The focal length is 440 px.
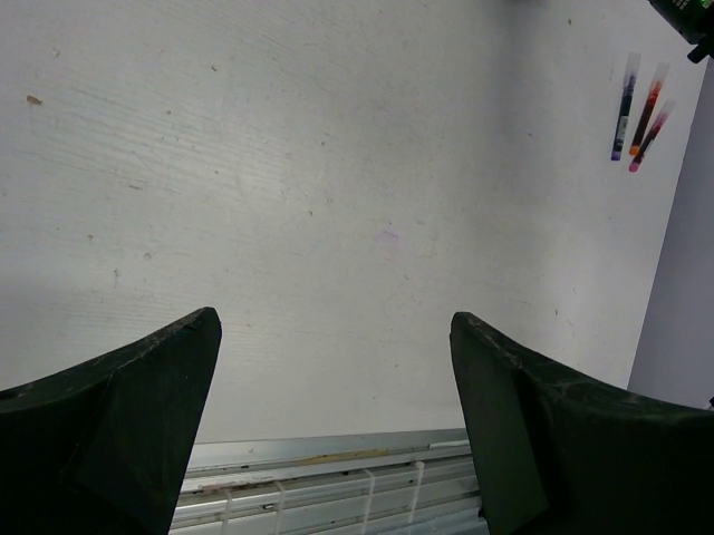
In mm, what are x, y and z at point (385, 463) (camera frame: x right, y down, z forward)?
(38, 197, 448)

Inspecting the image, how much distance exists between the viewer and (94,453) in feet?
0.261

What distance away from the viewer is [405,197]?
40.0 centimetres

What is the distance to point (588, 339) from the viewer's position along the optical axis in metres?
0.631

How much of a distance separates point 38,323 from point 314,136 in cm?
22.4

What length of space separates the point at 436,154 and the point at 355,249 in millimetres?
124

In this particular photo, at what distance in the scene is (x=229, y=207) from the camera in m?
0.311

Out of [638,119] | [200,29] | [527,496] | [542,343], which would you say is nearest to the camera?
[527,496]

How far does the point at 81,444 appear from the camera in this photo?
0.250 ft

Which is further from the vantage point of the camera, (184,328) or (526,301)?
(526,301)

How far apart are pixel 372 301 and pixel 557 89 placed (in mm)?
338

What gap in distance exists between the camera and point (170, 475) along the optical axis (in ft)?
0.369

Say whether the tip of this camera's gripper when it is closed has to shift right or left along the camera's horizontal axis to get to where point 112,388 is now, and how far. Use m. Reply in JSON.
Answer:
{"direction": "left", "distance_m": 0.041}

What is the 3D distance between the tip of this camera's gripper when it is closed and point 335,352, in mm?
240

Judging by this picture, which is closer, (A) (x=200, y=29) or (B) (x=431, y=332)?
(A) (x=200, y=29)

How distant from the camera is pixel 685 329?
71.2cm

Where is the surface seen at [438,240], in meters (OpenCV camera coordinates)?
(0.089, -0.031, 0.432)

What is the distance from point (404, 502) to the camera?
46.9 cm

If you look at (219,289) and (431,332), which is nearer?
(219,289)

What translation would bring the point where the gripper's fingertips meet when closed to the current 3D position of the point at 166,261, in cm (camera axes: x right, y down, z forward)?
(-11.7, -2.4, 14.4)

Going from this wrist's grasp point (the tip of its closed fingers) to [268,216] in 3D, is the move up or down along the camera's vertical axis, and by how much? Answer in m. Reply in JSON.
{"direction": "up", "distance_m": 0.058}

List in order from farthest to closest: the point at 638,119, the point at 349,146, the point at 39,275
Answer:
the point at 638,119 > the point at 349,146 > the point at 39,275

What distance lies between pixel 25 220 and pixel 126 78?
10.2cm

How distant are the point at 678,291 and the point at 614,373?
0.185 metres

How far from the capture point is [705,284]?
2.294 feet

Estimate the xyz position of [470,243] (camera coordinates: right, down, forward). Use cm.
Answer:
(12.7, -3.0, 45.8)

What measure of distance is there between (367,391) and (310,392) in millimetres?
62
